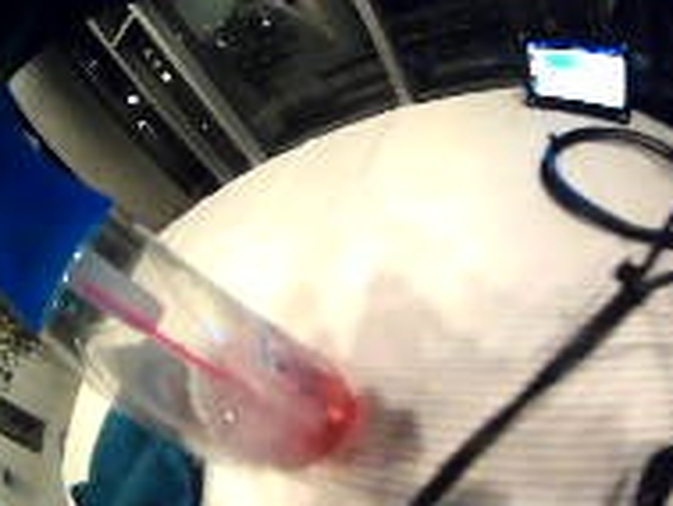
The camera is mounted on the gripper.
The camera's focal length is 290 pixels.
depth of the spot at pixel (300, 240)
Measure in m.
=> Its depth is about 0.293 metres.
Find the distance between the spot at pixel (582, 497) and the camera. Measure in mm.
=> The camera is 62 millimetres from the spot at pixel (582, 497).
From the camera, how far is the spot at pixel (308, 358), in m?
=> Roughly 0.131 metres.
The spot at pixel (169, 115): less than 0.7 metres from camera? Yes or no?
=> No
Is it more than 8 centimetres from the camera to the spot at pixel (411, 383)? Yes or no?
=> Yes
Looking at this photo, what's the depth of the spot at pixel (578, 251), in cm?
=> The spot at pixel (578, 251) sits about 14.1 centimetres away.
